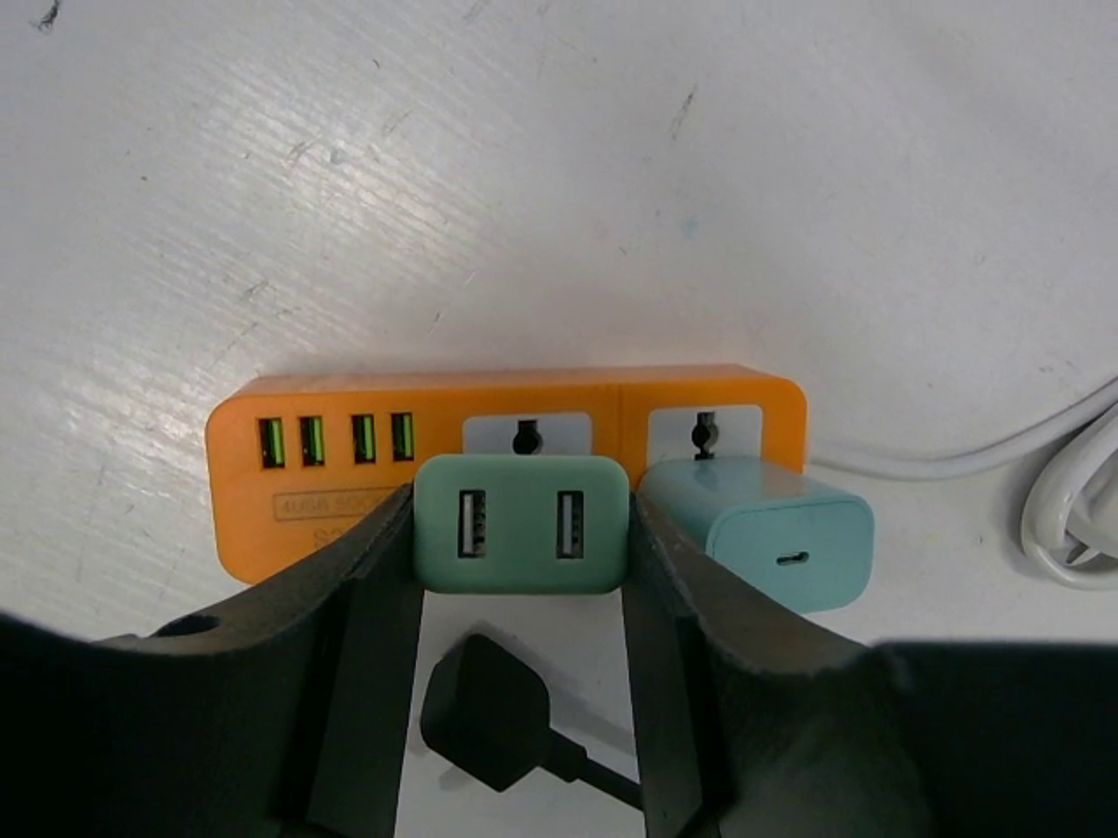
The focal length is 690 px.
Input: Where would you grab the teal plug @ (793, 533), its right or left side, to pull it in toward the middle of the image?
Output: Left.
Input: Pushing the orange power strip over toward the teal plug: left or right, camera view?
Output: Right.
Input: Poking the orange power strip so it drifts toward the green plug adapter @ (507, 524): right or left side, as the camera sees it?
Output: Left.
